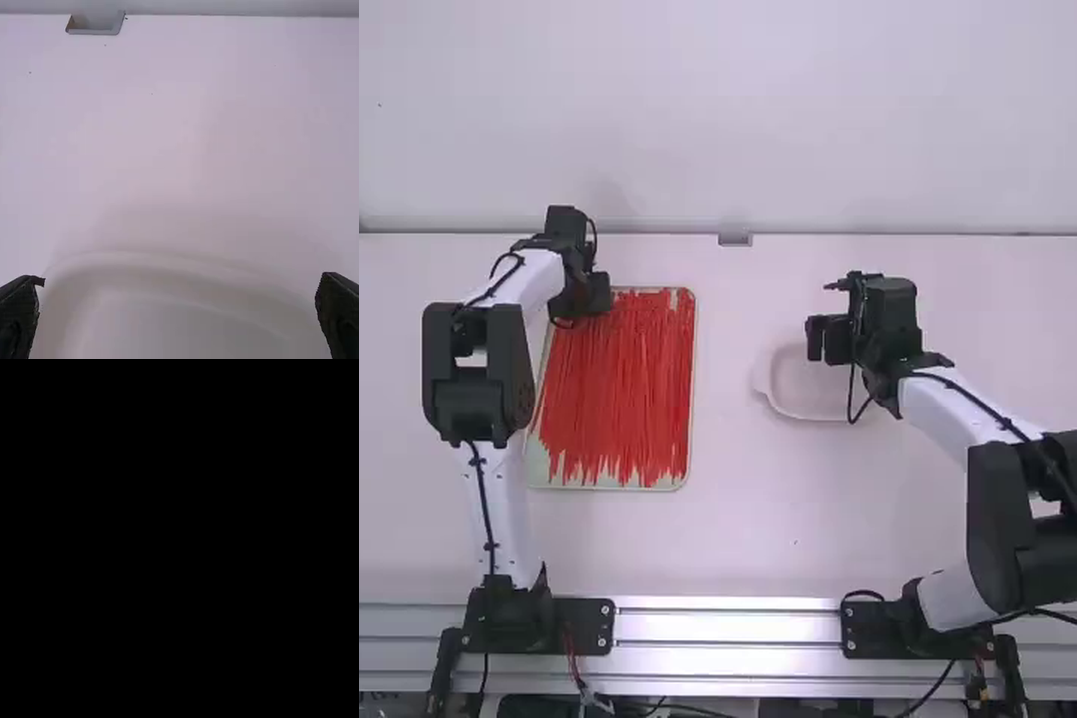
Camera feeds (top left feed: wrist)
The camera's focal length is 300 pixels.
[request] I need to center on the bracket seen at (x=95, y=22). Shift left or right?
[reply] left
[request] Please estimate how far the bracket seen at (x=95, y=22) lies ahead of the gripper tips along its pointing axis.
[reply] 319 millimetres
